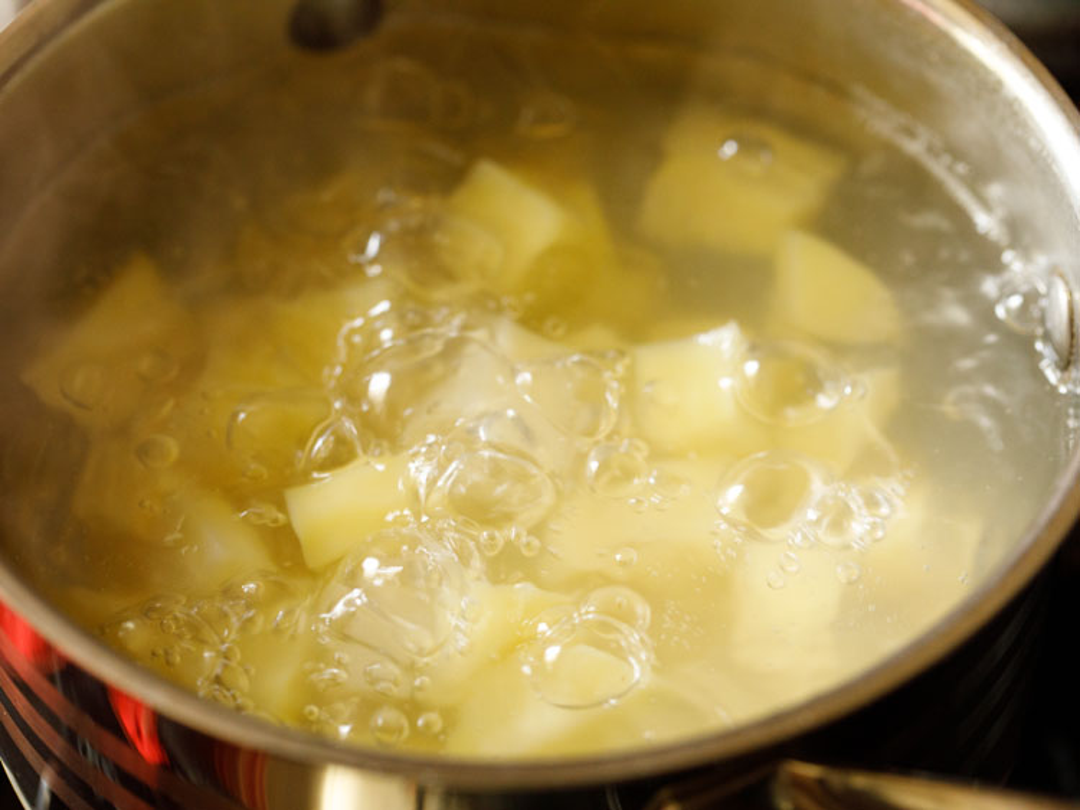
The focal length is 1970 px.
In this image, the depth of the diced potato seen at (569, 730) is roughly 29.2 centimeters.
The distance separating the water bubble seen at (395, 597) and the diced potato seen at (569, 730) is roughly 3.9 centimeters.
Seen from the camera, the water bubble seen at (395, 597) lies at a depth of 31.4 centimeters.
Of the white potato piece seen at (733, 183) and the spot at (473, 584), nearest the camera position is the spot at (473, 584).
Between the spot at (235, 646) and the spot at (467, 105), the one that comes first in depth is the spot at (235, 646).
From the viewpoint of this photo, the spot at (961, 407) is 35.6 centimeters away.
